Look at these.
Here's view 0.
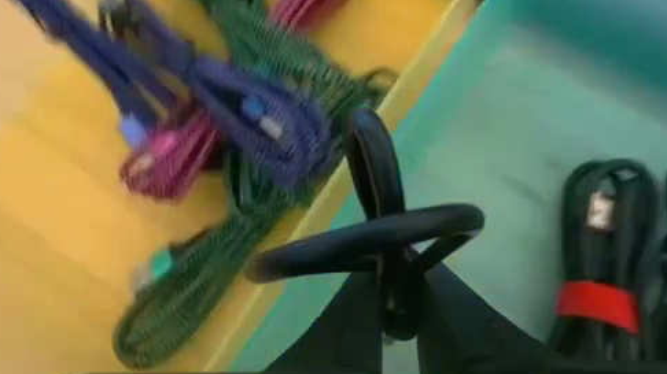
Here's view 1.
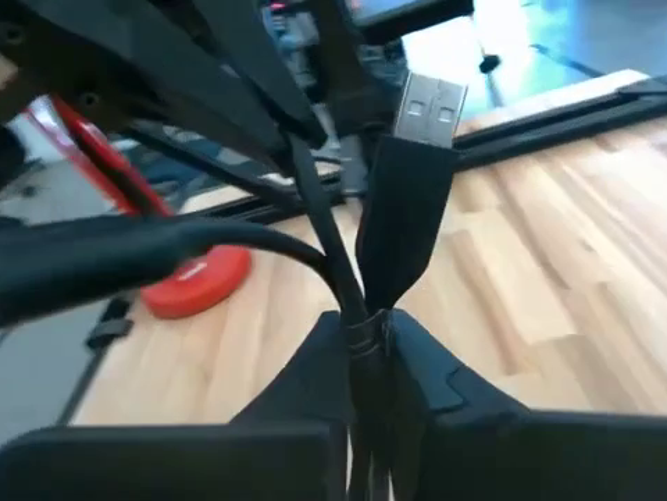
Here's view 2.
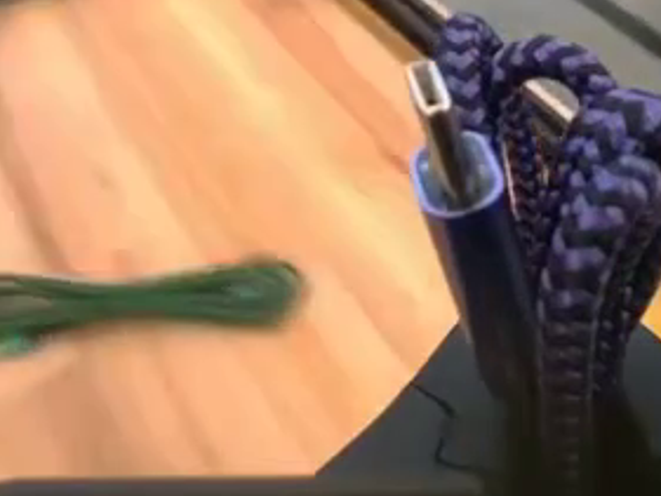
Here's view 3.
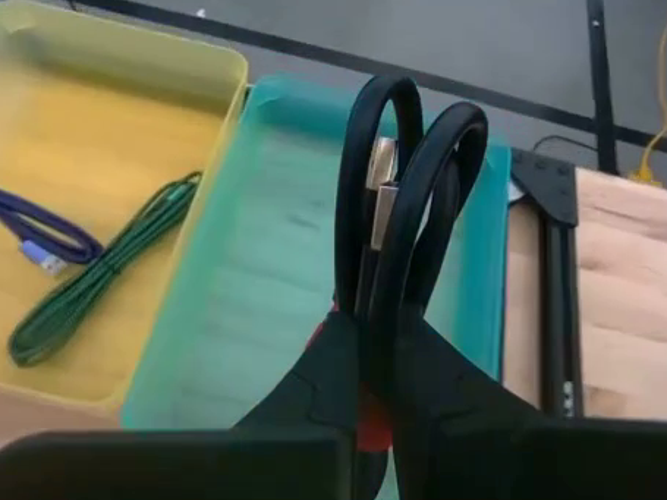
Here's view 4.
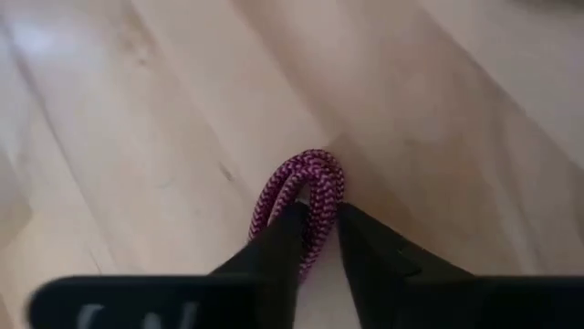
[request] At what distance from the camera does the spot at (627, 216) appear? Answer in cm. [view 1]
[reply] 44.4
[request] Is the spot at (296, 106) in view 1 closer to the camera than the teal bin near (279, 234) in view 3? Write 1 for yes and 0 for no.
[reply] 1
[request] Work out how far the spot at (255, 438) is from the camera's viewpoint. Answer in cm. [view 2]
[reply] 34.1
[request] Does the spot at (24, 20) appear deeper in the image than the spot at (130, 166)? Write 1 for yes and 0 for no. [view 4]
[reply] 1
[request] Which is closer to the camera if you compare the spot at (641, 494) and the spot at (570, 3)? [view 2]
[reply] spot at (641, 494)
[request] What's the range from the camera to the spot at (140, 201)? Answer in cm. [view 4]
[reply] 13.5
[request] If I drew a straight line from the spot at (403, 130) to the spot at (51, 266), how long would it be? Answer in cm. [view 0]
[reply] 17.2
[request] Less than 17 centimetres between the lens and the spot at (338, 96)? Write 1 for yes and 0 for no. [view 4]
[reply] 1
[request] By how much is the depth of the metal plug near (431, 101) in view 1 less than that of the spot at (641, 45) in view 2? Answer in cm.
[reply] 160.4
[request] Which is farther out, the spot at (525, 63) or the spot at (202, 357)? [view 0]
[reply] spot at (525, 63)
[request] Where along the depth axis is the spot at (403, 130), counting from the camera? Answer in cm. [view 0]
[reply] 15.5
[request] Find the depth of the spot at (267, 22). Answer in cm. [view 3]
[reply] 170.9
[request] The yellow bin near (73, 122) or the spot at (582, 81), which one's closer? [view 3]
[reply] yellow bin near (73, 122)
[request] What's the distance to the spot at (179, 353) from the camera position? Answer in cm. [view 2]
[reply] 37.1
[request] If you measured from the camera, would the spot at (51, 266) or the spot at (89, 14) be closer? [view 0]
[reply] spot at (51, 266)
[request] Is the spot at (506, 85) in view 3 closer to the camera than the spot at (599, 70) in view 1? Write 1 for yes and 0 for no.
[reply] 1
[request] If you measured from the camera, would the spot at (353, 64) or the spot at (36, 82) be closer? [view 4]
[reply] spot at (353, 64)
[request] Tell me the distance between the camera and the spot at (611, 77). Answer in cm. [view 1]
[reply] 68.5
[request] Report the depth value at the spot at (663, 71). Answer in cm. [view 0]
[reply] 19.3
